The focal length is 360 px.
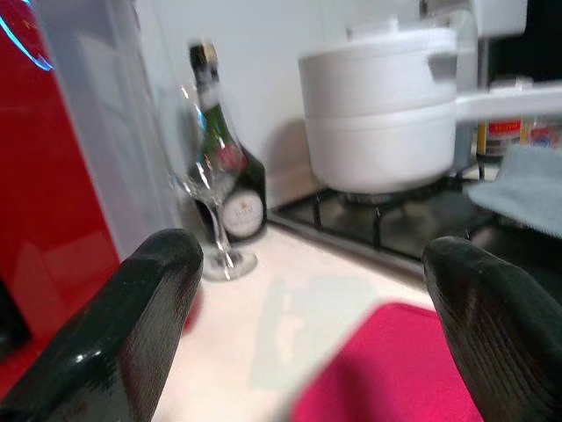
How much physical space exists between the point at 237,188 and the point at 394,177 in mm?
187

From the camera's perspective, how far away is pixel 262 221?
1.544ft

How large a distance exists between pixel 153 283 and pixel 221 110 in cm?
39.7

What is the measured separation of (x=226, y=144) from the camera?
42.3 cm

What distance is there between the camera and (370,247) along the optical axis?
0.387 metres

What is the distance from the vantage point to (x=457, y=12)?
1.812 ft

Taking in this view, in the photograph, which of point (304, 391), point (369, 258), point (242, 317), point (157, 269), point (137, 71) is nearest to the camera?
point (157, 269)

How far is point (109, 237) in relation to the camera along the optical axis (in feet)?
0.829

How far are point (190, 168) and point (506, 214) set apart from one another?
1.056ft

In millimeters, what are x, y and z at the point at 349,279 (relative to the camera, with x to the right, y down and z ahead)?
(66, 67, 354)

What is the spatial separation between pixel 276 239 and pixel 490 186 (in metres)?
0.255

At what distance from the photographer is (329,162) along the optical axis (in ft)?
1.461

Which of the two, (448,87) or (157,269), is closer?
(157,269)

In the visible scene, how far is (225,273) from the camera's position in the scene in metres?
0.393

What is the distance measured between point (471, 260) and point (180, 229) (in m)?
0.071

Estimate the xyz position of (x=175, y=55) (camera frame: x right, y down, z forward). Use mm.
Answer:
(-146, -211, 478)

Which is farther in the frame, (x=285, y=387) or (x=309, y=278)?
(x=309, y=278)

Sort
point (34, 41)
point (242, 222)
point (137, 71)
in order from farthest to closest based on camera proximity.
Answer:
1. point (242, 222)
2. point (137, 71)
3. point (34, 41)

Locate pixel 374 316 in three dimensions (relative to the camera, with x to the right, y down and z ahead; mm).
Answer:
(48, 55, 186)

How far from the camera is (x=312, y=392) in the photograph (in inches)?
5.88

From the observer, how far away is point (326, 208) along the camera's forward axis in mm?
498

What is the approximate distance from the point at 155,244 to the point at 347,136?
1.181 feet
